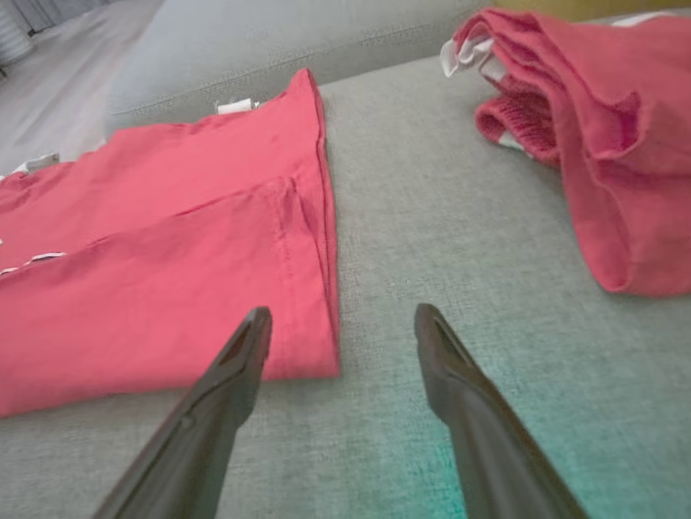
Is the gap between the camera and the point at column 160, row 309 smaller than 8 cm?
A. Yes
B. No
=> B.
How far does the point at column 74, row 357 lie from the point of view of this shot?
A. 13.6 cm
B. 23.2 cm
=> A.
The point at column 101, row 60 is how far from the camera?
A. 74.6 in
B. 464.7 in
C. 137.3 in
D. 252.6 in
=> A.
